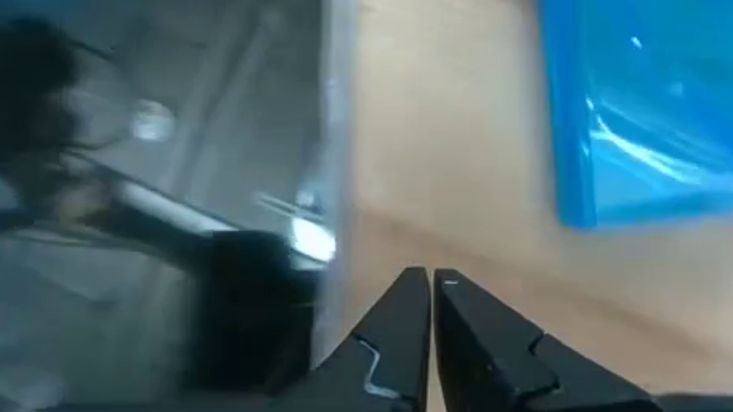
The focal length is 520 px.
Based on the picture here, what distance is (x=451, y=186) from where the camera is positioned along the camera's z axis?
0.412 feet

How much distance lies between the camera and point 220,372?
5.07 inches

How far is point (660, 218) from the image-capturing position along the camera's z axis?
0.114 m

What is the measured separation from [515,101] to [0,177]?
129 mm

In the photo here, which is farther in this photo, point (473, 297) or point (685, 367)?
point (685, 367)

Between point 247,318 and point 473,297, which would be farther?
point 247,318

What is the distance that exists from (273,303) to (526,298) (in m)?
0.061

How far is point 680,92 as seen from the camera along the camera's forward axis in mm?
113

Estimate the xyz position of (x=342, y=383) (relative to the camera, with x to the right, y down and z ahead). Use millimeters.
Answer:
(-3, 21, 62)

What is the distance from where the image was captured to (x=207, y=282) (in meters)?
0.130

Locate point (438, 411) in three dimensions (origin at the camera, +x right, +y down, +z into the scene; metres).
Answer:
(0.018, 0.050, 0.125)

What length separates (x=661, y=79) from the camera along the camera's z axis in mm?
113

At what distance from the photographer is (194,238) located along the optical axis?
131 mm

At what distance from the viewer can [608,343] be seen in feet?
0.399

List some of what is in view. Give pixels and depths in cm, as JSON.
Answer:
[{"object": "glossy dark jewel case", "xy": [105, 130], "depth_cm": 13.3}, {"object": "blue case", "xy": [728, 66], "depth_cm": 11.1}]

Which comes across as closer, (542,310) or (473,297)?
(473,297)

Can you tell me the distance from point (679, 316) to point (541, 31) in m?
0.075

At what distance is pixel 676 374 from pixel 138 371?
0.426ft
